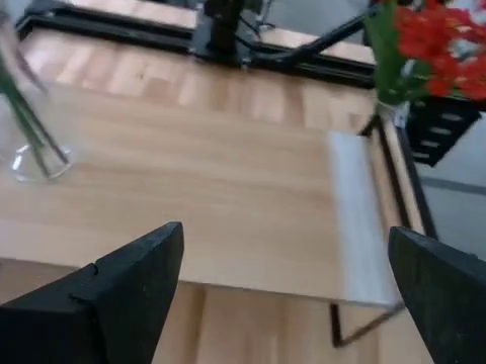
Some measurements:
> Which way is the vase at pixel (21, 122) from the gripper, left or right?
I'd say left.
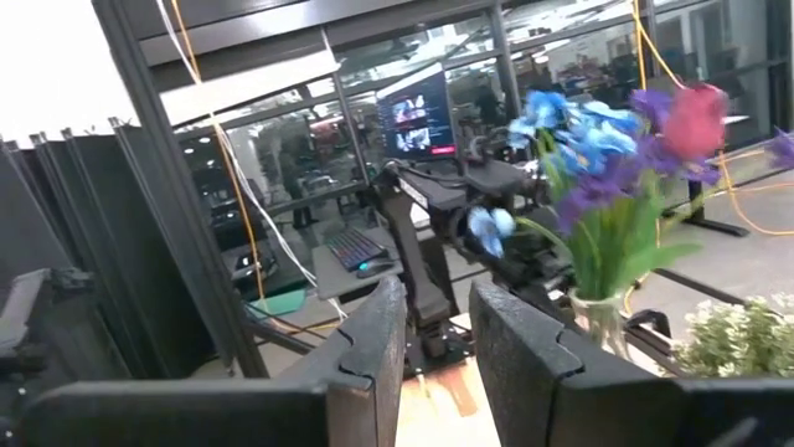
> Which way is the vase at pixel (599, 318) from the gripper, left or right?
I'd say right.
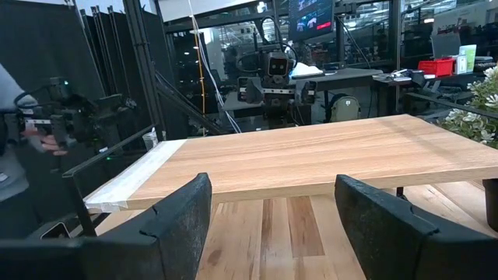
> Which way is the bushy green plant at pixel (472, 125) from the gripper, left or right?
I'd say right.
